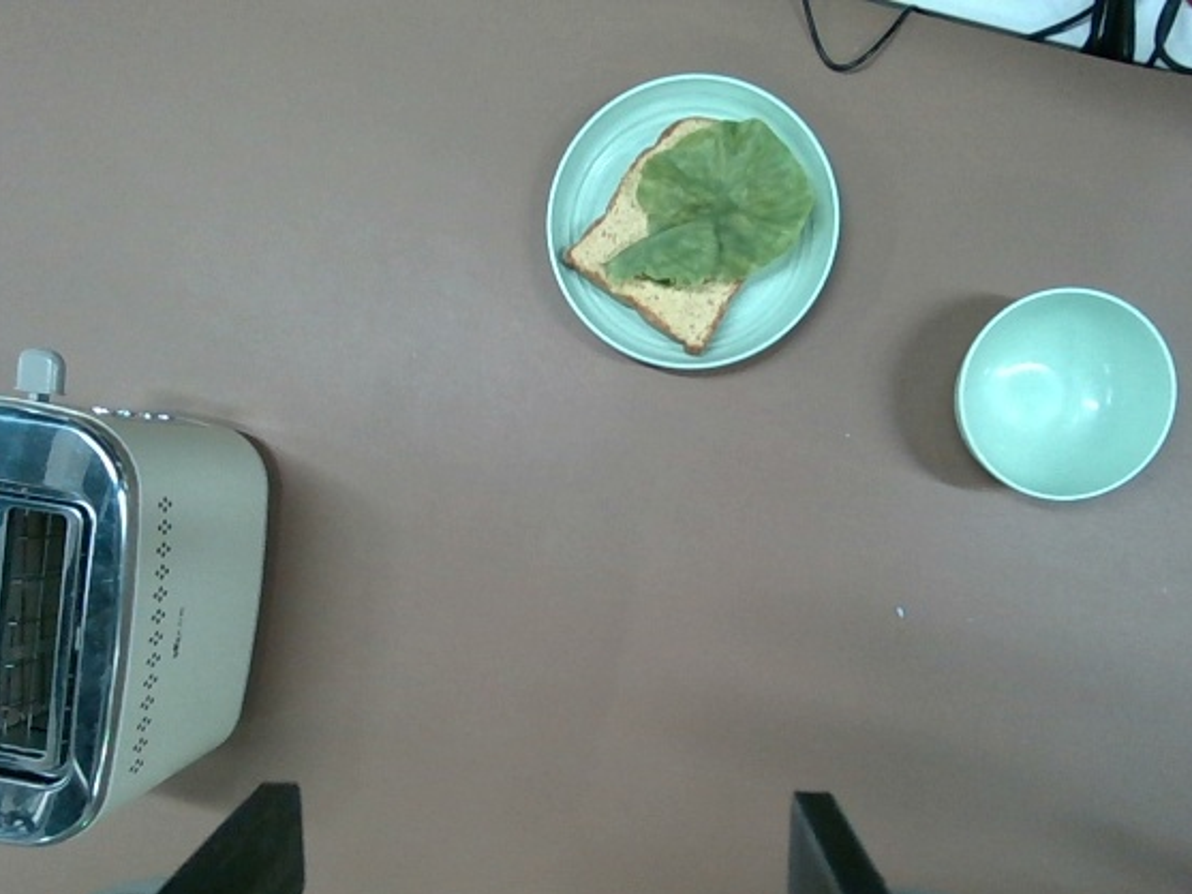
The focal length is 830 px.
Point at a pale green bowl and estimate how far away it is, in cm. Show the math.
Position in the image: (1066, 396)
Edges: (989, 473), (1145, 317)
Span in the image = sqrt((1145 - 989)^2 + (473 - 317)^2) = 221 px
Real span ≈ 13.5 cm
Depth = focal length * real span / span in the image = 830 * 13.5 / 221 = 50.7 cm
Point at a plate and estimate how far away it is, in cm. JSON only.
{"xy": [799, 261], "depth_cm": 57.4}
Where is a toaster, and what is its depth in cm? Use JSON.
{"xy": [80, 621], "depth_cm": 45.7}
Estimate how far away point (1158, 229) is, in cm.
56.7
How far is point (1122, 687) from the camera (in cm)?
58.8
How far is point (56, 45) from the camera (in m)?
0.614
